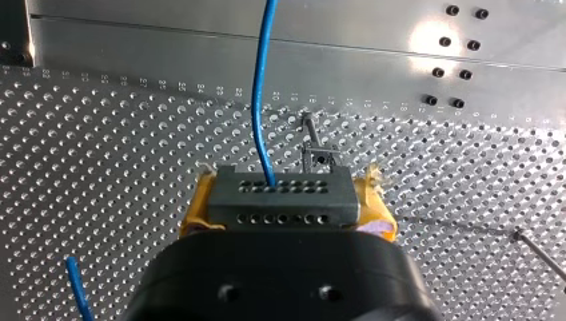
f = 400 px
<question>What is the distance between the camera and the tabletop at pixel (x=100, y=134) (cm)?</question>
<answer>Approximately 44.0 cm</answer>
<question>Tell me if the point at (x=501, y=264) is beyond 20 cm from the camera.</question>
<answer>Yes</answer>
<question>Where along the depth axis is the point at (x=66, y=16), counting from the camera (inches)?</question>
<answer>Approximately 15.5 in</answer>
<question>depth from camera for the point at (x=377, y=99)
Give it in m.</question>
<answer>Approximately 0.431 m</answer>
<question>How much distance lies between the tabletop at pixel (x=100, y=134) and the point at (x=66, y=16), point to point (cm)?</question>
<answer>Approximately 12.2 cm</answer>
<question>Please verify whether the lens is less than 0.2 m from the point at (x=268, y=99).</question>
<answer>No</answer>
